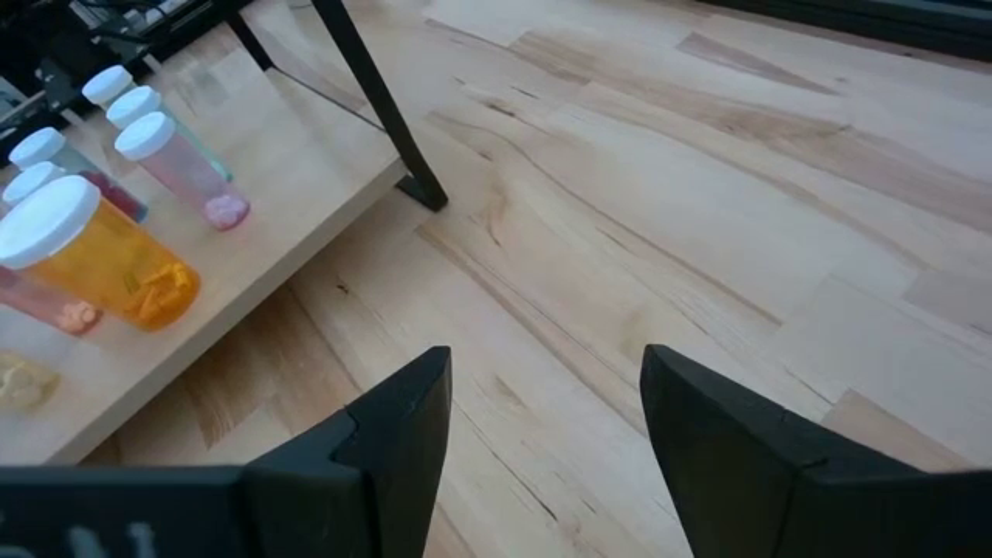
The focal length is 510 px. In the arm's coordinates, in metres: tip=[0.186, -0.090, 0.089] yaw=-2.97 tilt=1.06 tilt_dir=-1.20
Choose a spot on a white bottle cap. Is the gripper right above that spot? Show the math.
White bottle cap: pixel (47, 219)
Where the gripper would land: (616, 494)
Offset right in the picture: about -0.197 m
Offset up in the picture: about 0.091 m
Picture right, in the arm's axes = (cos(yaw), sin(yaw)) = (cos(-2.97), sin(-2.97)) = (-0.985, -0.171)
Picture up, in the arm's axes = (-sin(yaw), cos(yaw)) = (0.171, -0.985)
Move = offset right * picture right + offset up * picture up = -0.197 * (-0.985, -0.171) + 0.091 * (0.171, -0.985) = (0.210, -0.056) m
Target = tip + move = (0.186, -0.090) + (0.210, -0.056) = (0.396, -0.146) m
Length of the move = sqrt(0.210^2 + (-0.056)^2) = 0.217 m
Lined up (within 0.02 m)? 0.217 >= 0.02, so no
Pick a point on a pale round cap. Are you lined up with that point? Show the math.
Pale round cap: pixel (146, 137)
Where the gripper would land: (616, 494)
Offset right in the picture: about -0.181 m
Offset up in the picture: about 0.145 m
Picture right, in the arm's axes = (cos(yaw), sin(yaw)) = (cos(-2.97), sin(-2.97)) = (-0.985, -0.171)
Picture up, in the arm's axes = (-sin(yaw), cos(yaw)) = (0.171, -0.985)
Move = offset right * picture right + offset up * picture up = -0.181 * (-0.985, -0.171) + 0.145 * (0.171, -0.985) = (0.203, -0.112) m
Target = tip + move = (0.186, -0.090) + (0.203, -0.112) = (0.389, -0.202) m
Length of the move = sqrt(0.203^2 + (-0.112)^2) = 0.232 m
Lined up (within 0.02 m)? 0.232 >= 0.02, so no
